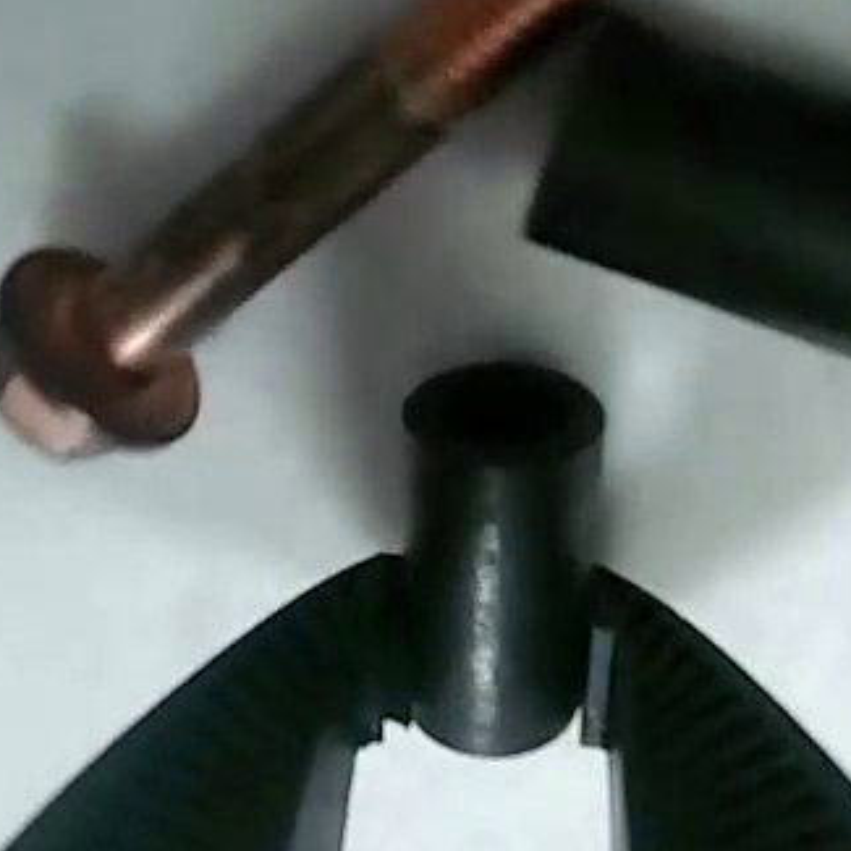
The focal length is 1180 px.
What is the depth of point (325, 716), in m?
0.104
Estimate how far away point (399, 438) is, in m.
0.115
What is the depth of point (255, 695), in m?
0.106
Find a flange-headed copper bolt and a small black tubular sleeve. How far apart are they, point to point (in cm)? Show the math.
Flange-headed copper bolt: pixel (373, 92), depth: about 8.9 cm
Small black tubular sleeve: pixel (501, 511), depth: about 10.3 cm
Gap in the image plane: about 3.4 cm
Depth gap = 10.3 - 8.9 = 1.4 cm
Straight-line distance = sqrt(gap in the image plane^2 + depth gap^2) = sqrt(3.4^2 + 1.4^2) = 3.7 cm
